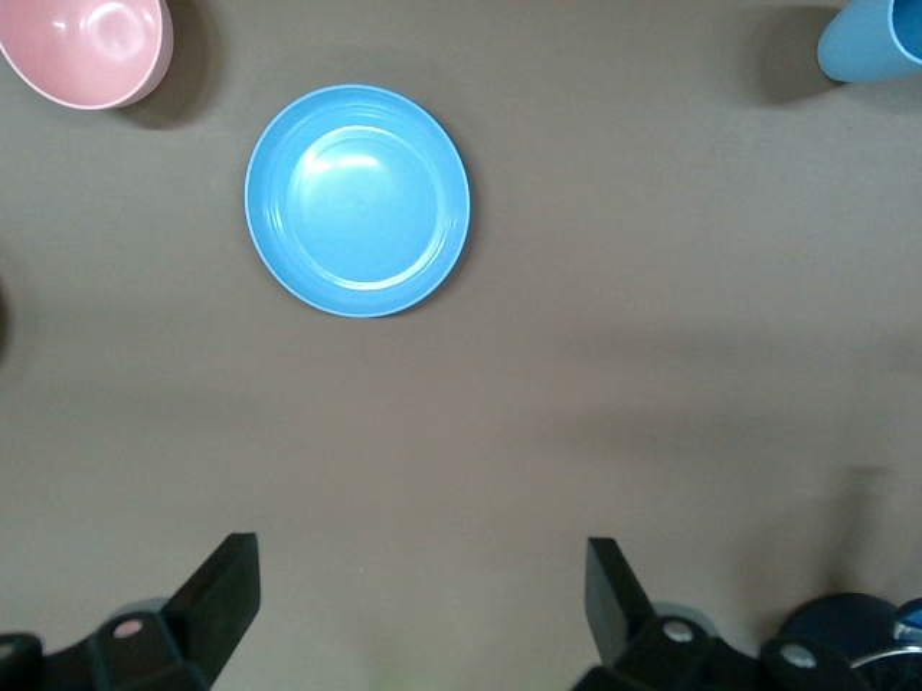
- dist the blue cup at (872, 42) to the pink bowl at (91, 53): 62.1 cm.
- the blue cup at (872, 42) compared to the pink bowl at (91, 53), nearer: The blue cup.
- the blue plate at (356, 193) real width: 19.8 cm.
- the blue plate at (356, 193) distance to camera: 50.5 cm.
